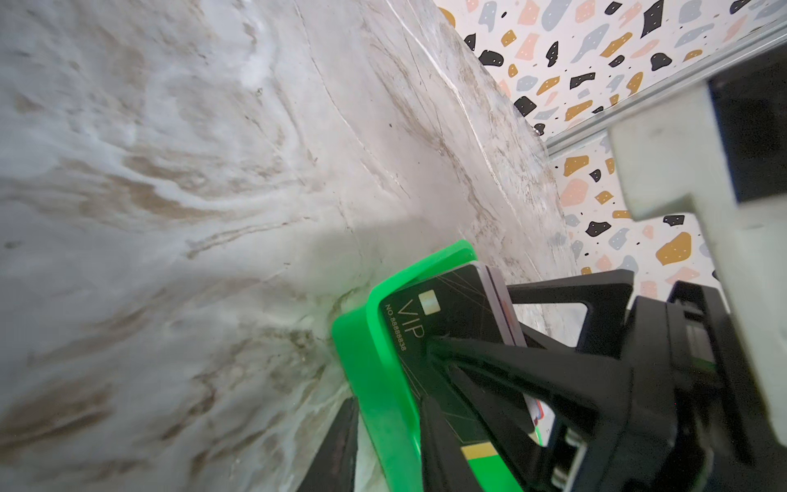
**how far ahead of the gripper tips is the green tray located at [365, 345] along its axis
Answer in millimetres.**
About 25 millimetres, forward only.

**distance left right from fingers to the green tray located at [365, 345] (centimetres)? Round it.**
From here, 1 centimetre to the left.

